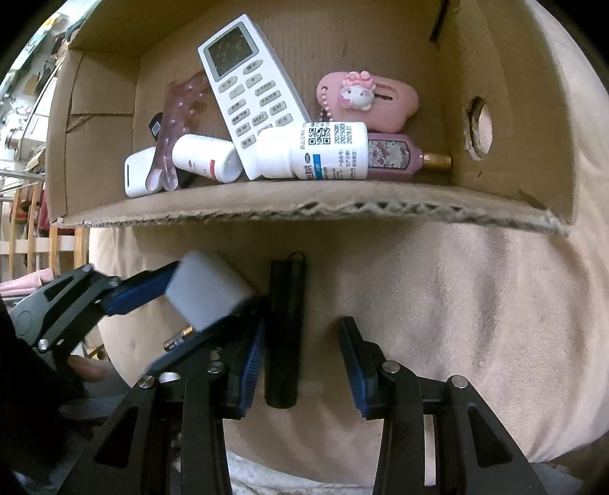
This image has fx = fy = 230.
1. What depth does the camera see point x=424, y=290 at, in metres? Use a full sentence.
In camera coordinates, point x=424, y=290 has a depth of 0.104 metres.
2. Find a black stick and give the pixel.
x=286, y=324
3. Point to a smaller white tube, then give the depth in metres.
x=205, y=156, 0.120 metres
4. Point to a white bottle, then give the depth in metres.
x=315, y=152, 0.085 metres
5. camera to point x=469, y=169 distance pls
Use metres. Use a full sentence.
The distance from the camera to point x=469, y=169 is 0.071 metres.
6. Find the pink case. Give the pixel, then the depth in metres.
x=373, y=99, 0.088 metres
